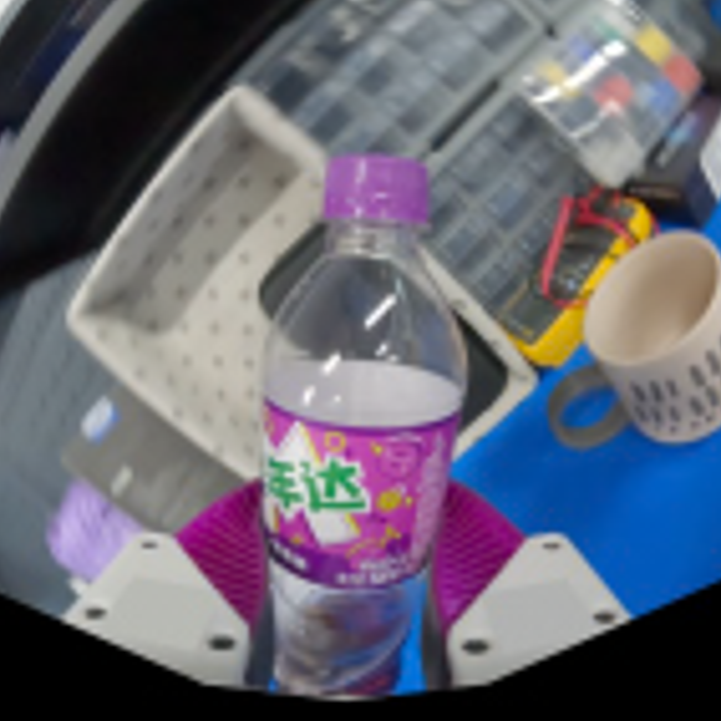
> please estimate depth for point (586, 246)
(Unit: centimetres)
Point (586, 246) sits about 35.3 centimetres away.
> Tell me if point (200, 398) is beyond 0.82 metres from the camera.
Nope
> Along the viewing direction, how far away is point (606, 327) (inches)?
Close to 9.3 inches.
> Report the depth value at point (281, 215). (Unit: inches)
Point (281, 215) sits about 14.7 inches away.
